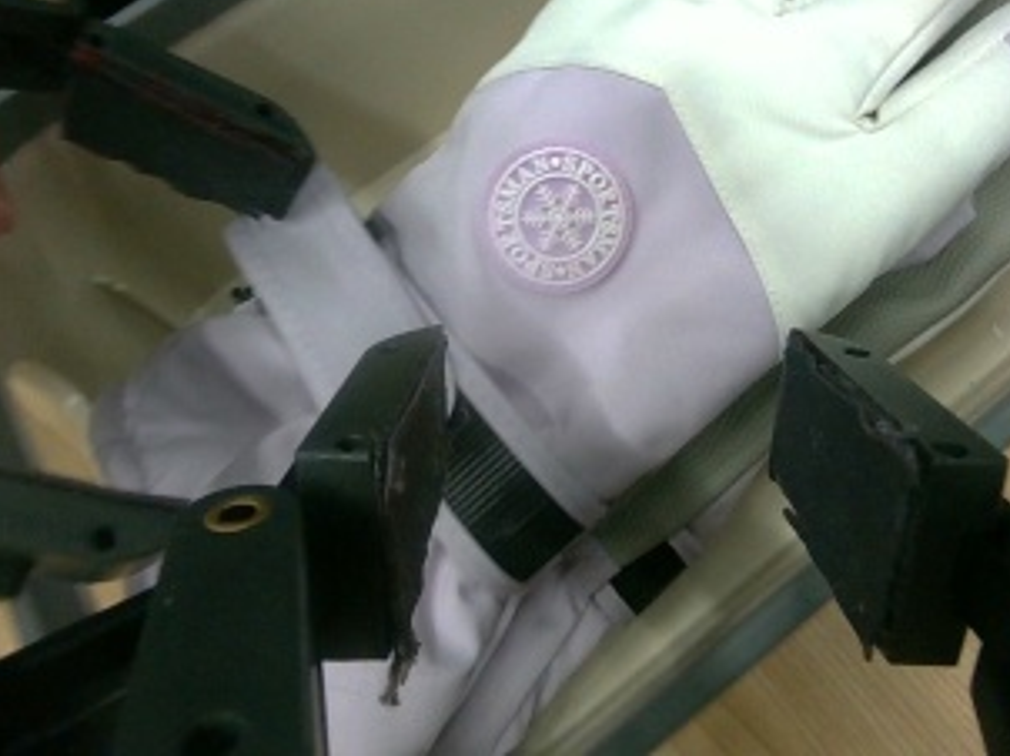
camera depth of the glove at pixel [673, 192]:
14.2 centimeters
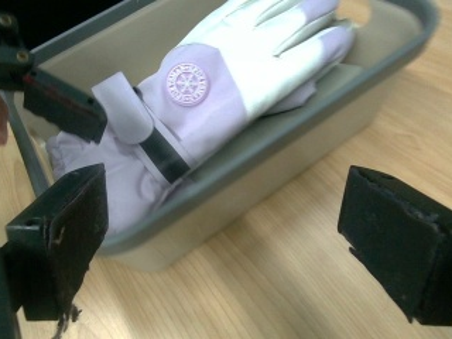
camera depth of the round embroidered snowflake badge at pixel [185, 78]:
20.9 centimeters
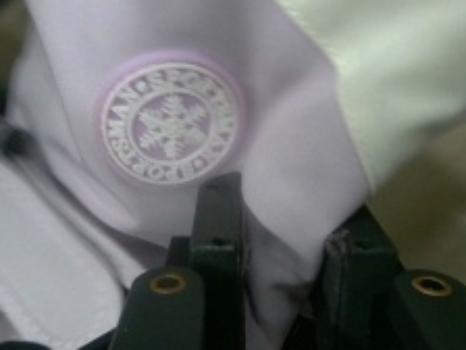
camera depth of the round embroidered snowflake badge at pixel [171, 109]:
8.4 centimeters
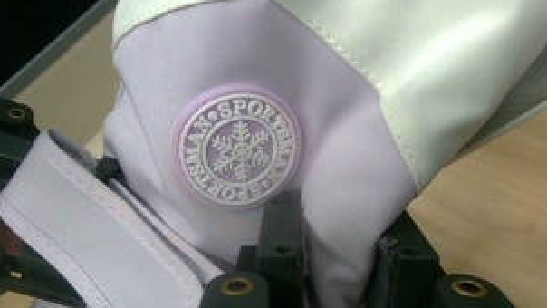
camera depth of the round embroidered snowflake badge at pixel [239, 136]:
8.4 centimeters
